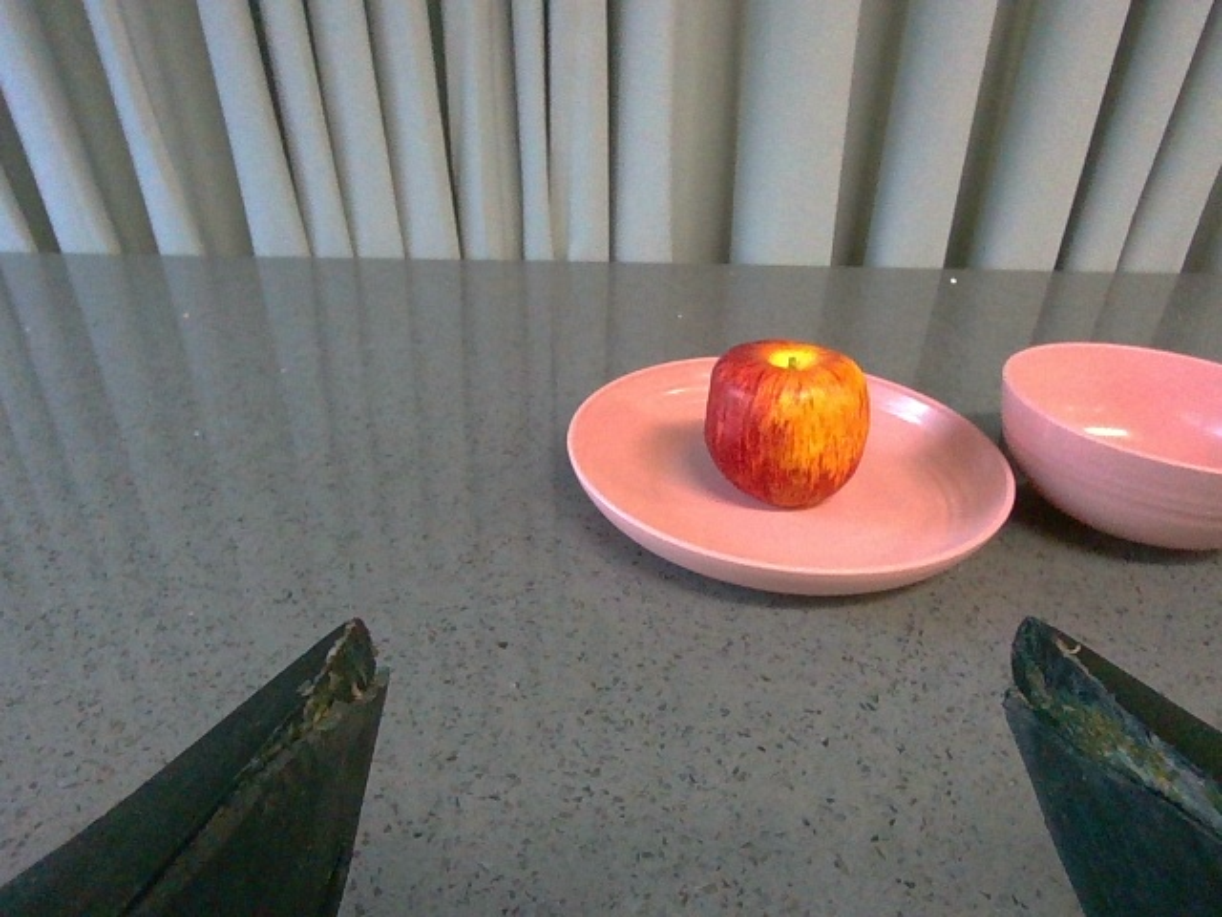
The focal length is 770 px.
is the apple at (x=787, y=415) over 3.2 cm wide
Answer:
yes
